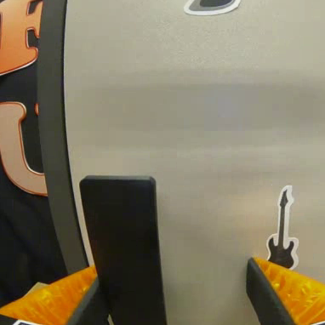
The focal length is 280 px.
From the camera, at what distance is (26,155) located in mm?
757

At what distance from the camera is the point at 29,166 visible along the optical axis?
76.5 cm

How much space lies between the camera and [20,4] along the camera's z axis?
2.186ft

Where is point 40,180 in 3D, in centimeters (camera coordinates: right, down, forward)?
(-36.1, 6.5, 77.0)

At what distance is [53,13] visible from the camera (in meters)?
0.147

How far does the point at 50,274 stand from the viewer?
2.879ft

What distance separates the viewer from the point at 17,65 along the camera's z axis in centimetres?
70.3

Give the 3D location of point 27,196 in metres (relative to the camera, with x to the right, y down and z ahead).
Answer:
(-0.422, 0.124, 0.797)

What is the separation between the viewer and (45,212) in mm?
801

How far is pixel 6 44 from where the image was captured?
0.695 metres
